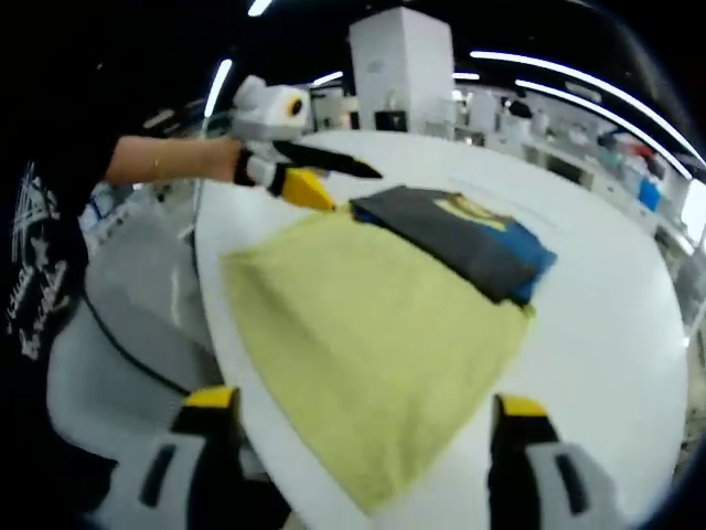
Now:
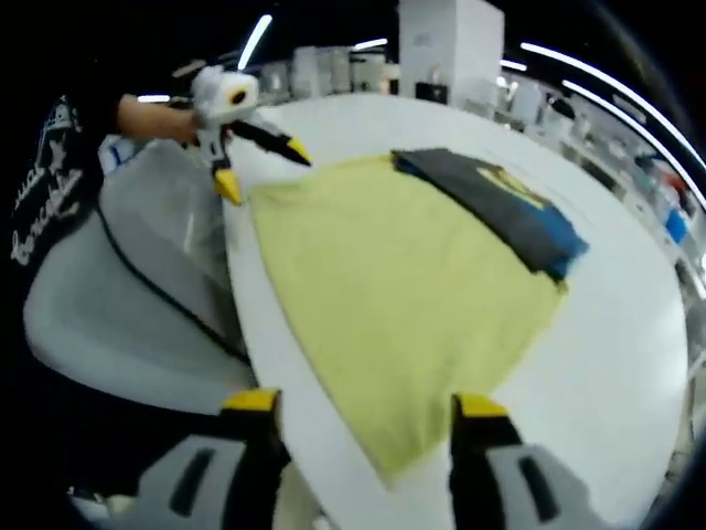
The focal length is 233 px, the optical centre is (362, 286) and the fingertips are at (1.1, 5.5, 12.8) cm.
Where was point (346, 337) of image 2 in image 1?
[319, 398]
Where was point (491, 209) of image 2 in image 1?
[449, 244]
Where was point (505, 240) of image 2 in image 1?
[465, 276]
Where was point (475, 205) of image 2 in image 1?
[433, 245]
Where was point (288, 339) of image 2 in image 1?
[270, 404]
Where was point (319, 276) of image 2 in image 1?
[288, 343]
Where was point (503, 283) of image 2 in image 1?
[465, 321]
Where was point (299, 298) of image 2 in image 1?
[274, 366]
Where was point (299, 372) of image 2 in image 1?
[283, 431]
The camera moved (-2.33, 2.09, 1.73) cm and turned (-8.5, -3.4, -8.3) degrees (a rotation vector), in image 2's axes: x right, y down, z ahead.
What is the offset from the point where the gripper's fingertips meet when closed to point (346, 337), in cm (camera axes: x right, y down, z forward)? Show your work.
Same point in image 1: (319, 398)
Lens distortion: too large to triangulate
Depth ≈ 16.1 cm
Right of the camera = (x - centre x) * depth / focal length = (346 - 362) * 16.1 / 233 = -1.1 cm
Down from the camera = (y - centre y) * depth / focal length = (337 - 286) * 16.1 / 233 = 3.5 cm
From the fingertips = (right, down, depth) - fingertips = (-1.1, 3.5, 16.1) - (1.1, 5.5, 12.8) = (-2.2, -2.0, 3.3) cm
Between the fingers? no
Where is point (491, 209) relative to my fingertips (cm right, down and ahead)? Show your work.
Same point in image 1: (449, 244)
Lens distortion: too large to triangulate
Depth ≈ 25.7 cm
Right of the camera ≈ 16.8 cm
Down from the camera ≈ -10.1 cm
From the fingertips = (right, down, depth) - fingertips = (16.8, -10.1, 25.7) - (1.1, 5.5, 12.8) = (15.7, -15.6, 12.9) cm
Between the fingers? no
